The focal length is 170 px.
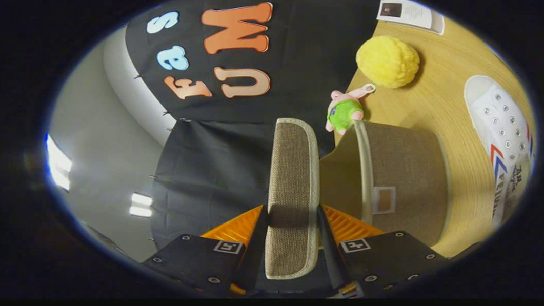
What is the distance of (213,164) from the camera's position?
1051 mm

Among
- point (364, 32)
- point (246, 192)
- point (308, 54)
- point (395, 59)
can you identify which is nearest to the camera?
point (395, 59)

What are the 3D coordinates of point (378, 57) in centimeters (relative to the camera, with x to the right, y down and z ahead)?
(19.8, -21.4, 22.3)

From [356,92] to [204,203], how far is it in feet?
3.311

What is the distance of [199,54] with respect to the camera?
2.203ft

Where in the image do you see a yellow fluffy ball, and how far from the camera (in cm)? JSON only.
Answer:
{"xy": [388, 61], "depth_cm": 21.0}

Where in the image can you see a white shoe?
(502, 136)

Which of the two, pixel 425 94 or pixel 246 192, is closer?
pixel 425 94

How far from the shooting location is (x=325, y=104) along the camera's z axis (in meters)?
0.894

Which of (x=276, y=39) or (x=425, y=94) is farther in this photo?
(x=276, y=39)

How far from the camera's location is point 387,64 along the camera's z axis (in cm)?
21.7

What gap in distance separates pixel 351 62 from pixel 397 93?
0.431 metres

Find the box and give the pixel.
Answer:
(401, 178)

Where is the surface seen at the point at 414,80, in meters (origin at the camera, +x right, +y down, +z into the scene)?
(0.296, -0.179, 0.226)

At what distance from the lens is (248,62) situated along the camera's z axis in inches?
28.04

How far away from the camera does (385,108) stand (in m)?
0.364

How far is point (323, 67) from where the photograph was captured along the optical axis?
0.674 m

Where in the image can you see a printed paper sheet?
(410,13)

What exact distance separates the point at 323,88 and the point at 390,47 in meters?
0.625

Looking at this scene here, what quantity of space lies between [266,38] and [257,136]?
2.401 feet

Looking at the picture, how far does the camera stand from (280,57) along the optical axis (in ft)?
2.195

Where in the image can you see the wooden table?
(451, 110)
